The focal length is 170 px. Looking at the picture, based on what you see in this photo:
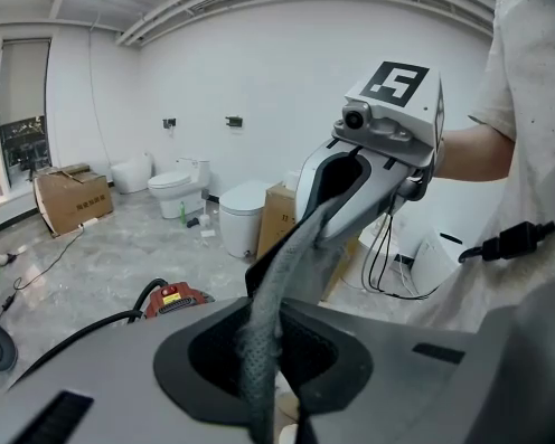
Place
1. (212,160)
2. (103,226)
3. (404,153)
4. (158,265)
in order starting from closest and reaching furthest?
(404,153) → (158,265) → (103,226) → (212,160)

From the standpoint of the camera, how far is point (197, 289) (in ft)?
3.294

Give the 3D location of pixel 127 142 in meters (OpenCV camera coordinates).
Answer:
(-2.676, -1.438, 2.156)

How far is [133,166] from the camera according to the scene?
1.976m

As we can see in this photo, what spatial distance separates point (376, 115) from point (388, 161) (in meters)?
0.044

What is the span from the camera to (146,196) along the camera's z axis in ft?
6.667

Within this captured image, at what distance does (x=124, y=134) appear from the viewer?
206.5 cm

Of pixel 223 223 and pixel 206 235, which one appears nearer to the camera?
pixel 223 223

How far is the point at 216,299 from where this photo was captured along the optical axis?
982 millimetres

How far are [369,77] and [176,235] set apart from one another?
169.8 centimetres

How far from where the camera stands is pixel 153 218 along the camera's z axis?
62.60 inches

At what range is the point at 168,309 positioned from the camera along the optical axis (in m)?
0.415

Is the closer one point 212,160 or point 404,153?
point 404,153

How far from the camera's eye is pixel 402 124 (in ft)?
0.379

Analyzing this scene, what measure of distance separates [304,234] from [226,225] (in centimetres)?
113.6

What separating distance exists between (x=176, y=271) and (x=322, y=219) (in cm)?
127.1

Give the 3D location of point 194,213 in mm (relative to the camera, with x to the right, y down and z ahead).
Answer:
(-1006, -105, 1886)

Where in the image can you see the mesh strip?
(265, 313)
